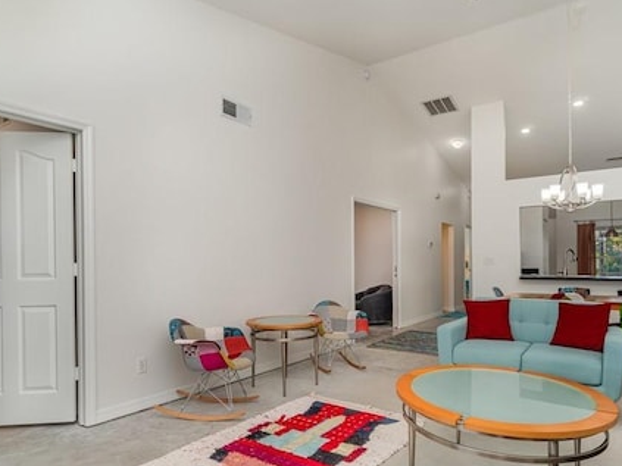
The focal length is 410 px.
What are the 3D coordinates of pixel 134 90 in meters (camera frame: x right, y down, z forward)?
(-1.37, -1.10, 3.36)

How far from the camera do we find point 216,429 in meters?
2.74

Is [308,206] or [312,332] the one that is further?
[308,206]

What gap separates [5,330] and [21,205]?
0.89 meters

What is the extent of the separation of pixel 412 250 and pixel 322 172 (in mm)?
2750

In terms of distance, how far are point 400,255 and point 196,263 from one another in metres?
3.99

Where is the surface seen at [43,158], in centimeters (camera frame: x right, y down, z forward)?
(-191, -52, 307)

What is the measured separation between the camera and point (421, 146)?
764 centimetres

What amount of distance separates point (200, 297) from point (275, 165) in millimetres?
1700

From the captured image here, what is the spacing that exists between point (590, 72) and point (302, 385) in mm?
5511

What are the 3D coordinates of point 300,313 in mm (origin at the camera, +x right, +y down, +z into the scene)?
(-114, 981, 4810)

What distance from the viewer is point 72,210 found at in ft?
10.1

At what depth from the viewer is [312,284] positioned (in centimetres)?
497

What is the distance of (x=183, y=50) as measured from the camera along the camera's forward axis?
373cm

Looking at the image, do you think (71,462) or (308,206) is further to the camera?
(308,206)

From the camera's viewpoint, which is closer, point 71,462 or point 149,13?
point 71,462

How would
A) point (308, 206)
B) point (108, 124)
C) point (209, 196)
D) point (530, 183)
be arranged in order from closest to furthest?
point (108, 124), point (209, 196), point (308, 206), point (530, 183)

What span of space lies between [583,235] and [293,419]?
5.56 m

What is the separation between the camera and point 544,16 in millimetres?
4690

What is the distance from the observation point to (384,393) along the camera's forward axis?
3452mm

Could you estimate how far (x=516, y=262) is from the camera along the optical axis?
604 cm

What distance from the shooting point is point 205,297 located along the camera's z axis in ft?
12.3

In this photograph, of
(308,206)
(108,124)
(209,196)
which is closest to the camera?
(108,124)
